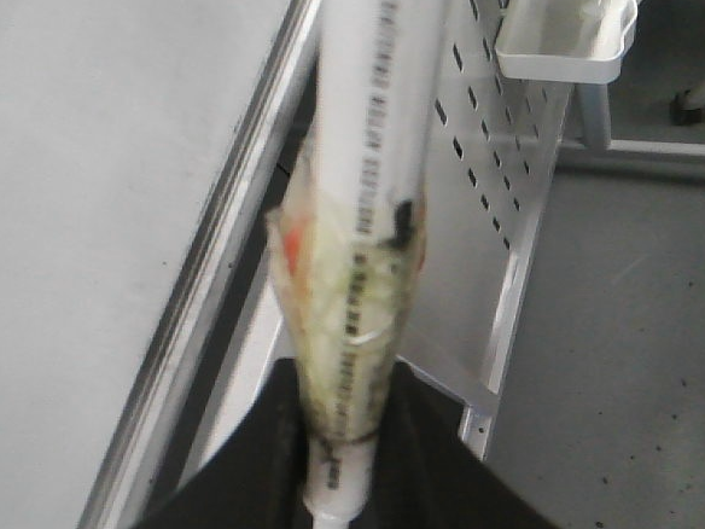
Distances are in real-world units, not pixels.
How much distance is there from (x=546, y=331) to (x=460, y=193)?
59.4 cm

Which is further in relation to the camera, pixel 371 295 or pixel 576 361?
pixel 576 361

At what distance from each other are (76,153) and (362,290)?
9.7 cm

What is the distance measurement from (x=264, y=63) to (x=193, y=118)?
3.9 centimetres

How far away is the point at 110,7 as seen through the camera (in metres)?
0.15

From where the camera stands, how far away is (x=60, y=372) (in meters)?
0.15

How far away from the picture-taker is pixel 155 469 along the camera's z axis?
18.7 cm

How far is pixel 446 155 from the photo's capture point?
0.38 m

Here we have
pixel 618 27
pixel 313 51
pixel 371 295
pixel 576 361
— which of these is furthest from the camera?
pixel 576 361

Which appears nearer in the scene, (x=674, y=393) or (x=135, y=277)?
(x=135, y=277)

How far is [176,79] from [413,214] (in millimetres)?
115

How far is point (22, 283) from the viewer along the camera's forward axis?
0.14 meters

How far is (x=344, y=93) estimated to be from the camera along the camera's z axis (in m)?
0.07

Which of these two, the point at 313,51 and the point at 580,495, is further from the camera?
the point at 580,495

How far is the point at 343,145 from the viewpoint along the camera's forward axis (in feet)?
0.25

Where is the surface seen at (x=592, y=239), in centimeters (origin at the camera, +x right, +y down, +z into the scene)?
(38.9, -4.1, 97.7)

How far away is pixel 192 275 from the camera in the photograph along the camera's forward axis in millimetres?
188

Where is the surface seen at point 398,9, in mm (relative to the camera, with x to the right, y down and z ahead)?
(5, -28, 65)

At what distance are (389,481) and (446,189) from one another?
0.31 meters

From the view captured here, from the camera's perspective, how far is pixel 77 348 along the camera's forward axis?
0.514 feet

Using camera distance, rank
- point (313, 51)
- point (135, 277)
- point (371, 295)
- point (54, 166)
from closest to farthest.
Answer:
point (371, 295) → point (54, 166) → point (135, 277) → point (313, 51)

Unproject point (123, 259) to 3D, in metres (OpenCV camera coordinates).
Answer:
(-0.063, -0.002, 0.164)

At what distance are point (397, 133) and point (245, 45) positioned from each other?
136mm
